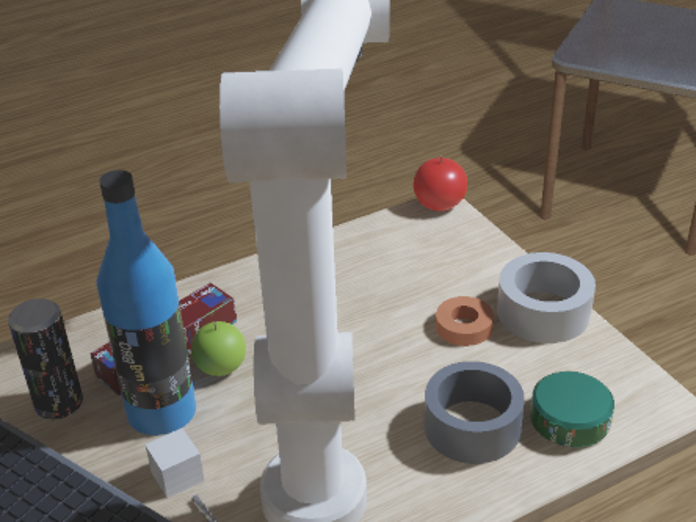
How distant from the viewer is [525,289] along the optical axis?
127.7 cm

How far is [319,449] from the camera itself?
948mm

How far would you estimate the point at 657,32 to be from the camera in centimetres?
261.4

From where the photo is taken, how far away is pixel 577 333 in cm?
121.6

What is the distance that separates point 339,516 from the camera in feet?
3.223

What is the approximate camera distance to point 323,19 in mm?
895

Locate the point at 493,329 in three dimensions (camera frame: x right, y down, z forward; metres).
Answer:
(0.170, 0.081, 1.233)

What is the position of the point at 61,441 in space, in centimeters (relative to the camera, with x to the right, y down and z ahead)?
(-30.5, 19.2, 111.1)

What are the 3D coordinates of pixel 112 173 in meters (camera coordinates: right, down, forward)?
(-0.218, -0.081, 0.968)

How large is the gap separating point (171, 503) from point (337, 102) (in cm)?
50.4

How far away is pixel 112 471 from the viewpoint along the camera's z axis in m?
1.076

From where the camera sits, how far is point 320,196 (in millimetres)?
778

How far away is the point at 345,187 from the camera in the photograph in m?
2.935
